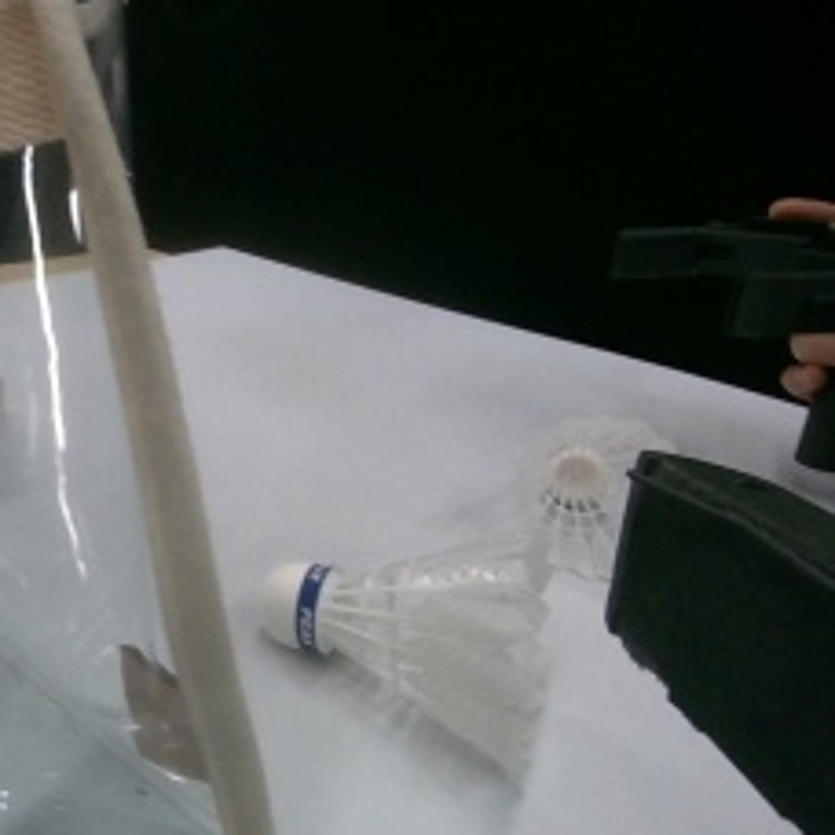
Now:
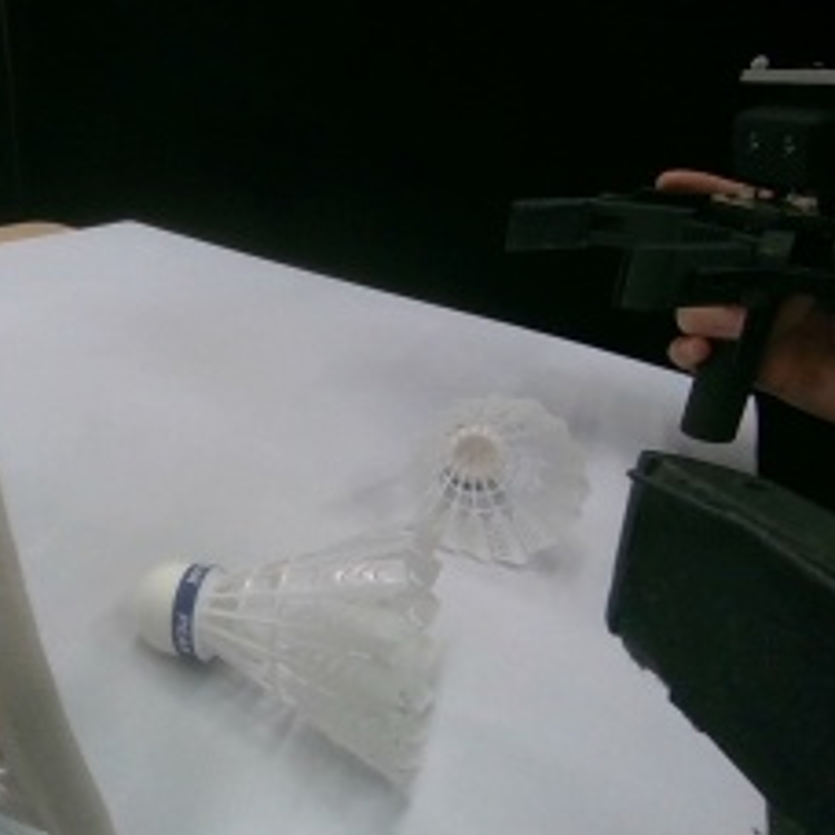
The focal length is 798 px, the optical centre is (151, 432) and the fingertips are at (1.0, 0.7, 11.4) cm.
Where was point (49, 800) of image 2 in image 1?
[216, 750]
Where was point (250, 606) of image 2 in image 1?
[371, 602]
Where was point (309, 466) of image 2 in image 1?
[412, 483]
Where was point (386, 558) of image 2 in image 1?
[505, 559]
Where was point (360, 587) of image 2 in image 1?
[479, 585]
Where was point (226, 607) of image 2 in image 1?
[348, 603]
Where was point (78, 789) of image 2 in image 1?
[243, 741]
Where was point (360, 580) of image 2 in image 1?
[479, 579]
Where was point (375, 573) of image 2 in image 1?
[494, 572]
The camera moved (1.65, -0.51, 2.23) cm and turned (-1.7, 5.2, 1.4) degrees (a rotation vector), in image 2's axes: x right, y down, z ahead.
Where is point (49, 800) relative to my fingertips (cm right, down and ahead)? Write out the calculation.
Same point in image 1: (216, 750)
Lens distortion: small
With the camera's turn undone = (216, 750) rotated by (1.7, -5.2, -1.4) degrees = (150, 721)
Parallax in x = 150 - 49 = 101 px
Pixels from centre = 150 - 151 = -1 px
Depth = (focal length * move right - pixels from centre * move ahead) / parallax = (798 * 1.65 - (-1) * 2.23) / 101 = (1316.7 - (-2.23)) / 101 = 1318.93 / 101 = 13.1 cm
Right of the camera = (x - centre x) * depth / focal length = (49 - 151) * 13.1 / 798 = -1.7 cm
Down from the camera = (y - centre y) * depth / focal length = (800 - 432) * 13.1 / 798 = 6.0 cm
From the fingertips = (right, down, depth) - fingertips = (-1.7, 6.0, 13.1) - (1.0, 0.7, 11.4) = (-2.7, 5.3, 1.7) cm
Between the fingers? no
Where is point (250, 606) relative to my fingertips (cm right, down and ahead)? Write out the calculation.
Same point in image 1: (371, 602)
Lens distortion: small
With the camera's turn undone = (371, 602) rotated by (1.7, -5.2, -1.4) degrees = (297, 570)
Parallax in x = 297 - 250 = 47 px
Pixels from centre = 297 - 151 = 146 px
Depth = (focal length * move right - pixels from centre * move ahead) / parallax = (798 * 1.65 - 146 * 2.23) / 47 = (1316.7 - 325.58) / 47 = 991.12 / 47 = 21.1 cm
Right of the camera = (x - centre x) * depth / focal length = (250 - 151) * 21.1 / 798 = 2.6 cm
Down from the camera = (y - centre y) * depth / focal length = (606 - 432) * 21.1 / 798 = 4.6 cm
From the fingertips = (right, down, depth) - fingertips = (2.6, 4.6, 21.1) - (1.0, 0.7, 11.4) = (1.6, 3.9, 9.7) cm
Between the fingers? no
